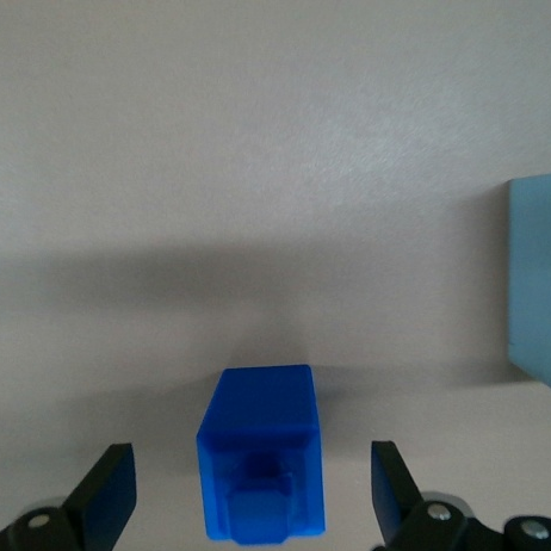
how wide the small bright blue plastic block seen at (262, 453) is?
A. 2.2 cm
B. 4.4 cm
B
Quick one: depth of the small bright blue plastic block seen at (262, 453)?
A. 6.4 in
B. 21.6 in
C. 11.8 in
A
